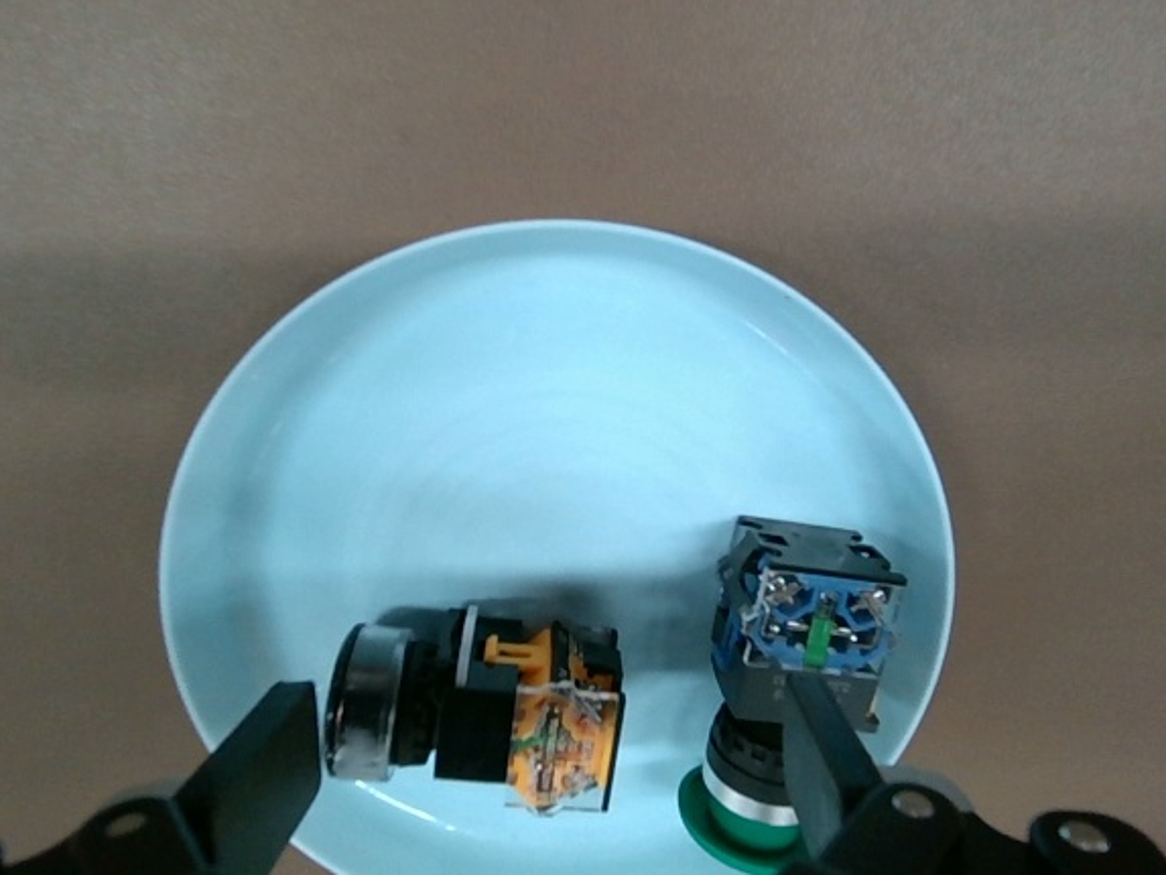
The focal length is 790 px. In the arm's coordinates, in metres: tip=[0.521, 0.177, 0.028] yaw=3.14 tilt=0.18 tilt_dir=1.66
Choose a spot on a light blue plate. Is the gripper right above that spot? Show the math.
Light blue plate: pixel (541, 390)
Going straight down, the gripper lands at: (562, 594)
Gap right in the picture ≈ -0.003 m
Gap up in the picture ≈ 0.054 m
Picture right, in the arm's axes = (cos(yaw), sin(yaw)) = (cos(3.14), sin(3.14)) = (-1.000, 0.002)
Picture up, in the arm's axes = (-sin(yaw), cos(yaw)) = (-0.002, -1.000)
Move = gap right * picture right + gap up * picture up = -0.003 * (-1.000, 0.002) + 0.054 * (-0.002, -1.000) = (0.003, -0.054) m
New position = tip + move = (0.521, 0.177) + (0.003, -0.054) = (0.524, 0.123) m
Length of the move = sqrt(0.003^2 + (-0.054)^2) = 0.054 m
Lined up (within 0.02 m)? 0.054 >= 0.02, so no
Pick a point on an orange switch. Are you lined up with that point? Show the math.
Orange switch: pixel (482, 715)
Going straight down, the gripper lands at: (562, 594)
Gap right in the picture ≈ -0.017 m
Gap up in the picture ≈ -0.012 m
Picture right, in the arm's axes = (cos(yaw), sin(yaw)) = (cos(3.14), sin(3.14)) = (-1.000, 0.002)
Picture up, in the arm's axes = (-sin(yaw), cos(yaw)) = (-0.002, -1.000)
Move = gap right * picture right + gap up * picture up = -0.017 * (-1.000, 0.002) + (-0.012) * (-0.002, -1.000) = (0.017, 0.012) m
New position = tip + move = (0.521, 0.177) + (0.017, 0.012) = (0.538, 0.189) m
Length of the move = sqrt(0.017^2 + 0.012^2) = 0.021 m
Lined up (within 0.02 m)? 0.021 >= 0.02, so no
